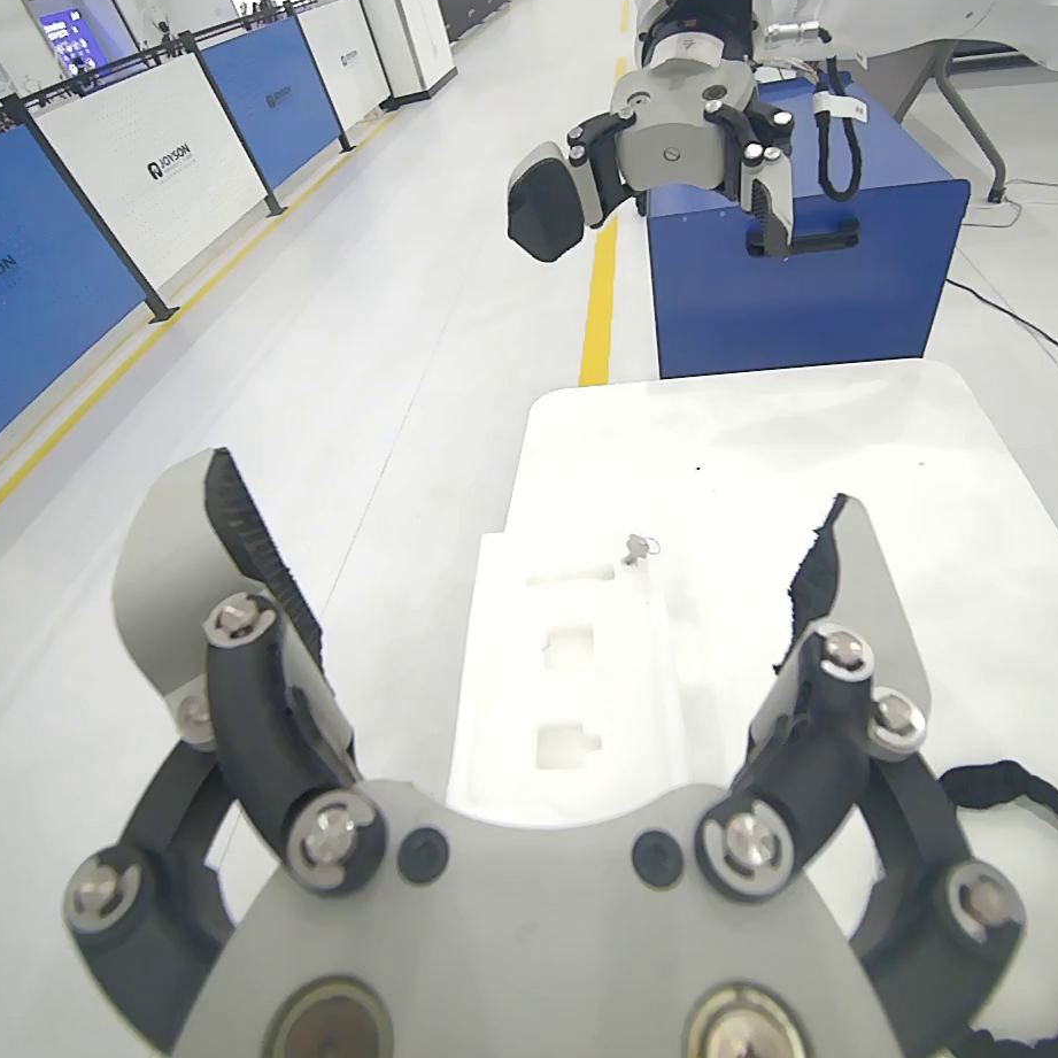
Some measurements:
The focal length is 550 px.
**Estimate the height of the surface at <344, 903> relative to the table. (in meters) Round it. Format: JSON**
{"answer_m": 0.45}

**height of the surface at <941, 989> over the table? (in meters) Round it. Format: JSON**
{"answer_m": 0.43}

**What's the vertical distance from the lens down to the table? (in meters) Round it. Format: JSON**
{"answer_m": 0.51}

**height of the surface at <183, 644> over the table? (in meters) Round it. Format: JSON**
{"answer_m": 0.45}

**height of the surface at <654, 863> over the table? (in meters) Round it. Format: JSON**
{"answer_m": 0.44}

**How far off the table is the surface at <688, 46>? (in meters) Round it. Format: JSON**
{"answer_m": 0.47}

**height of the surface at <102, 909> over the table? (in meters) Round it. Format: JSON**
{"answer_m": 0.44}

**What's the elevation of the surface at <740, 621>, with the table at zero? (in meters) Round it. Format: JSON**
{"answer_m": 0.00}

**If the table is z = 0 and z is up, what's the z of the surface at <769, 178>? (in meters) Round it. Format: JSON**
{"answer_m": 0.42}

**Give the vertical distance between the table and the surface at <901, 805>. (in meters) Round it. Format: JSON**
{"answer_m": 0.42}

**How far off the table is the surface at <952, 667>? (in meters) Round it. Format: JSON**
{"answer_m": 0.00}

